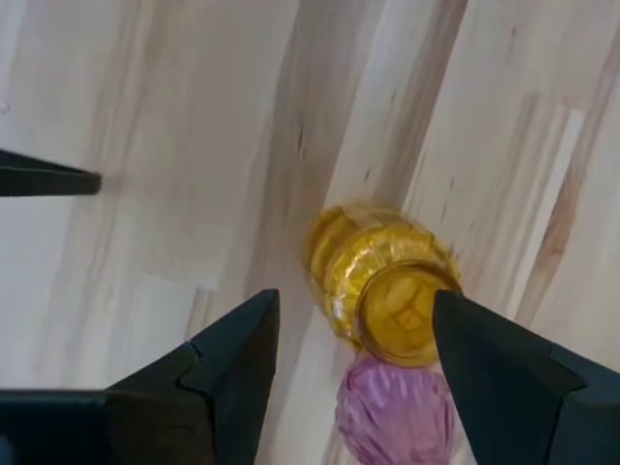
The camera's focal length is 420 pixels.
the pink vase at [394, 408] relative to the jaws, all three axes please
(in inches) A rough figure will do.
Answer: right 1 in; down 3 in; forward 2 in
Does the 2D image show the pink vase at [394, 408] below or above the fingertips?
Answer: below
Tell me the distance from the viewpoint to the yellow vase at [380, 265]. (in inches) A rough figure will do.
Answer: 6 in
